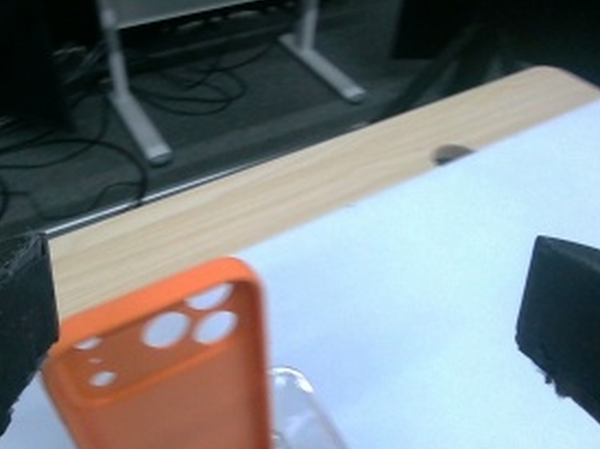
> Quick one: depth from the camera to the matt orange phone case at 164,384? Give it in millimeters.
approximately 177 mm
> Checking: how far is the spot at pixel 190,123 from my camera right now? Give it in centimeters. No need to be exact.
approximately 157 cm
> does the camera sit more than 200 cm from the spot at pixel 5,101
no
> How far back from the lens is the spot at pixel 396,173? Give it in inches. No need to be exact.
approximately 18 in
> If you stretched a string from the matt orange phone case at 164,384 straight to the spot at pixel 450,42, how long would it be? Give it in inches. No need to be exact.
approximately 65 in
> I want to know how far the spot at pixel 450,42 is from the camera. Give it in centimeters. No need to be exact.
approximately 160 cm
